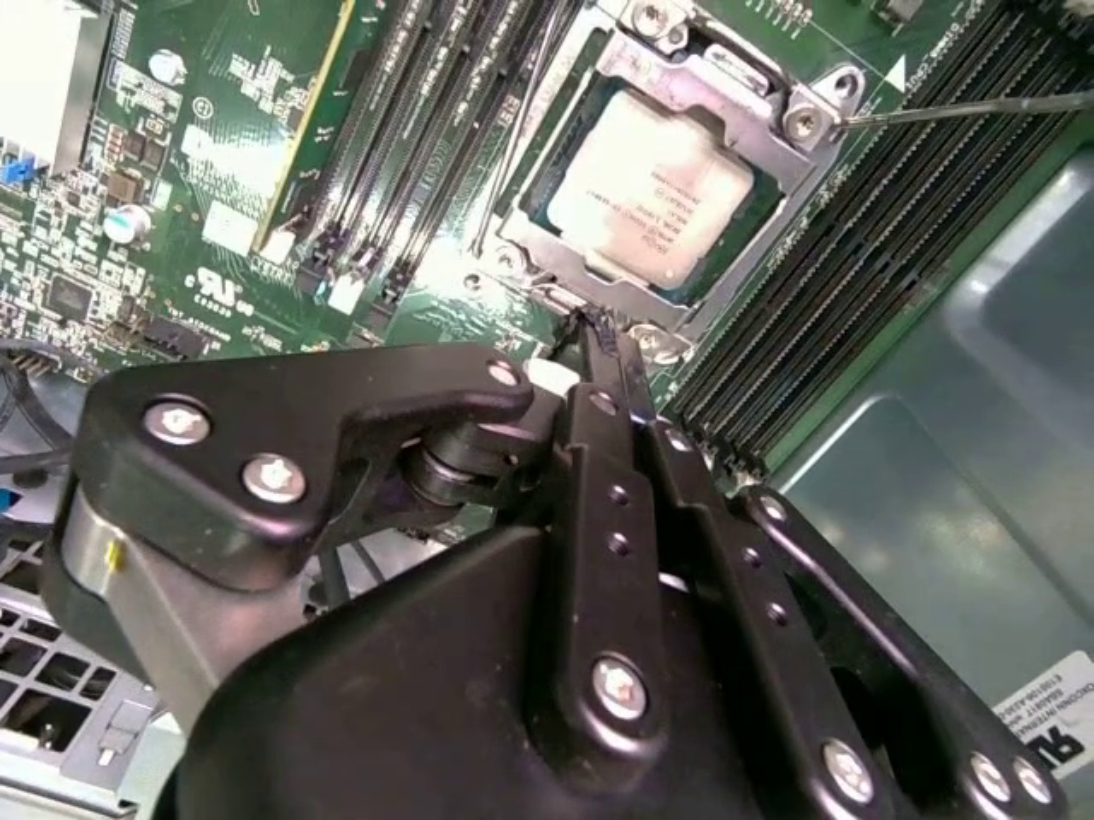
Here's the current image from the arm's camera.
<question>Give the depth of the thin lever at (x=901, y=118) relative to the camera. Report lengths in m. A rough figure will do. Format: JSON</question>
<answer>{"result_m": 0.15}</answer>
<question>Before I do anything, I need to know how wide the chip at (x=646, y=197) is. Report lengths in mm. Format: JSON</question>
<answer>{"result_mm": 44}</answer>
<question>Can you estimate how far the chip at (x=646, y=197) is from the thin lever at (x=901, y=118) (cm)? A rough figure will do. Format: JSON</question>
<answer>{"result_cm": 6}</answer>
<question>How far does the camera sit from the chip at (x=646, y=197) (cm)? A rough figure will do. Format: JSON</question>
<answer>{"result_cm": 18}</answer>
